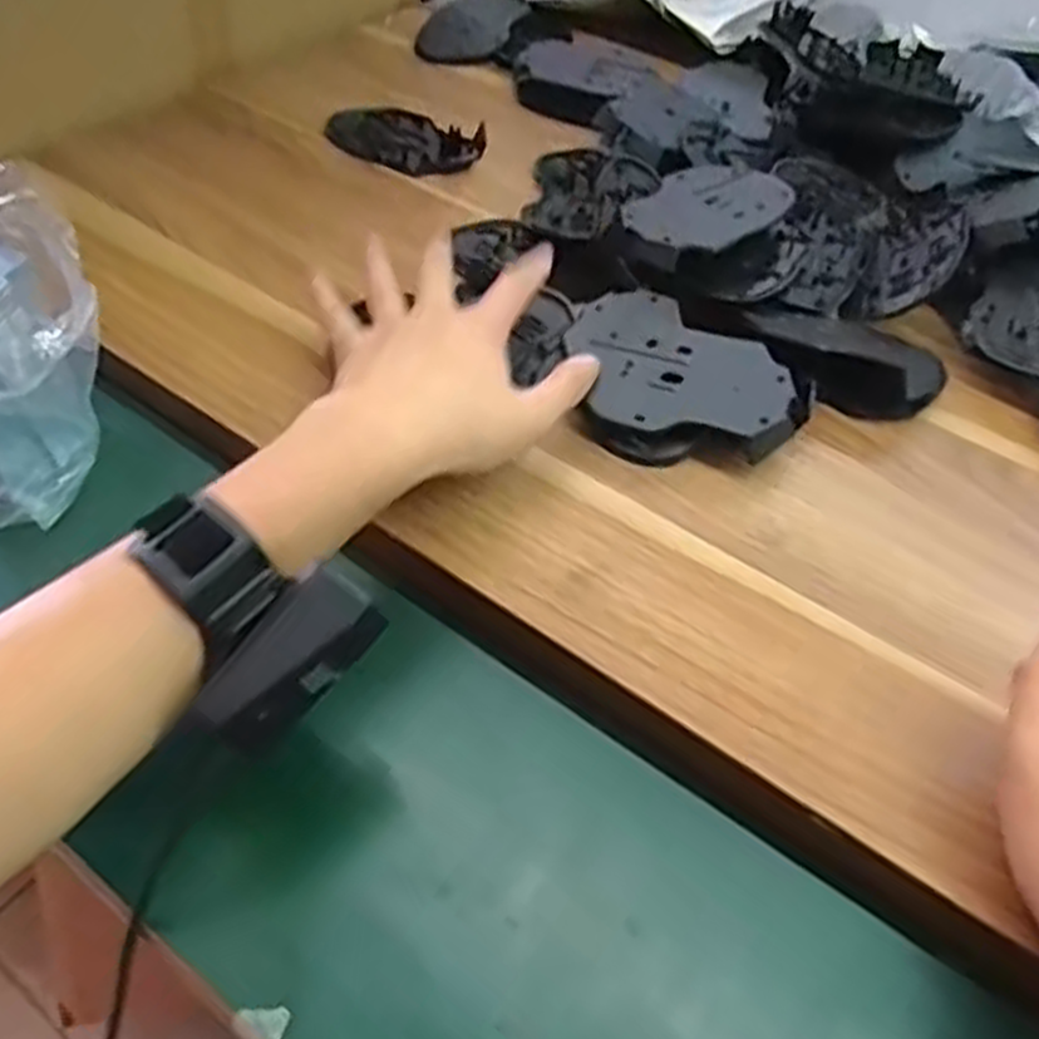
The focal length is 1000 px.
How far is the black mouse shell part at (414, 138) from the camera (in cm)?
71.6
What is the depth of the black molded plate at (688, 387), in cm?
51.7
